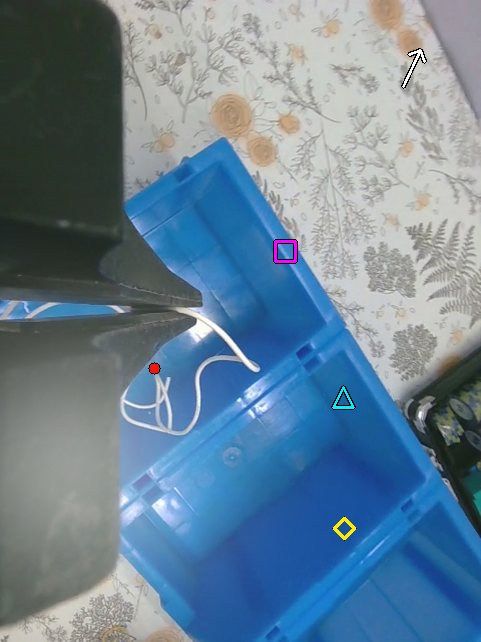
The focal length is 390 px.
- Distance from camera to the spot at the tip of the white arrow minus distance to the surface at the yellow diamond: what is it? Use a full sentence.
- The extra depth of the spot at the tip of the white arrow over the surface at the yellow diamond is 0.094 metres.
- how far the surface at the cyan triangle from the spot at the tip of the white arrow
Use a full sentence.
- The distance separating the surface at the cyan triangle and the spot at the tip of the white arrow is roughly 0.366 metres.
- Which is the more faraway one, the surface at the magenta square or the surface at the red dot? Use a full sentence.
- Given the surface at the magenta square and the surface at the red dot, the farther one from the lens is the surface at the red dot.
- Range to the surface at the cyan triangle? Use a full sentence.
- From the viewpoint of this photo, the surface at the cyan triangle is 0.344 metres away.
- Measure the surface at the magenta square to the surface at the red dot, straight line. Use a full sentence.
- The real-world distance between the surface at the magenta square and the surface at the red dot is approximately 0.165 metres.
